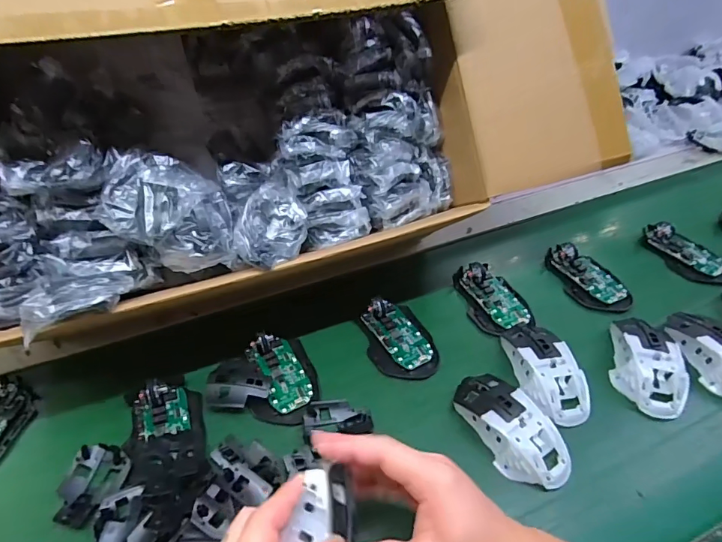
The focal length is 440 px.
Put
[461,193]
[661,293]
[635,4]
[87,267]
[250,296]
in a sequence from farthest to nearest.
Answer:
[635,4] → [661,293] → [250,296] → [461,193] → [87,267]

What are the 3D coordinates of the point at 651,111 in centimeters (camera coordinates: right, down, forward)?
(57.7, -31.7, 89.7)

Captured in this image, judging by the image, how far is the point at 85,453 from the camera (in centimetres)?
38.8

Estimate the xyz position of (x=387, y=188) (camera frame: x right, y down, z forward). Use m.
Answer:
(0.028, -0.087, 0.467)

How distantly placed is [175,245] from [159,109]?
0.17 metres

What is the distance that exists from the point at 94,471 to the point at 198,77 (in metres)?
0.40

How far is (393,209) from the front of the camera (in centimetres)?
46.9

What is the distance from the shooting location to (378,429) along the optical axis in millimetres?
423

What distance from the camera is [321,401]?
436mm

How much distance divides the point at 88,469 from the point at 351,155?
15.38 inches

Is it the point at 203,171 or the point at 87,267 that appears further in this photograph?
the point at 203,171

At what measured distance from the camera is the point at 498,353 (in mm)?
490

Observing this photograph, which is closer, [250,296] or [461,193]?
[461,193]

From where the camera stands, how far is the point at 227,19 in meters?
0.33

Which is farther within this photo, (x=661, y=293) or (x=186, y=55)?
(x=661, y=293)

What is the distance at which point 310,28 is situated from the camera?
446mm

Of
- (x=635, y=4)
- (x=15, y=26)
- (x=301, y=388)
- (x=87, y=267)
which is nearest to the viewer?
(x=15, y=26)

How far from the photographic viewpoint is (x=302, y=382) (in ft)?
1.48

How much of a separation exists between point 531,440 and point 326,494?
205mm

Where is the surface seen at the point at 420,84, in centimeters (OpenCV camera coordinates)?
(6.6, -20.9, 49.5)

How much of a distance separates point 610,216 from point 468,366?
2.544ft

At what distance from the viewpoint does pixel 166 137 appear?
454mm

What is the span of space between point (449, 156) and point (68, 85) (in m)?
0.39
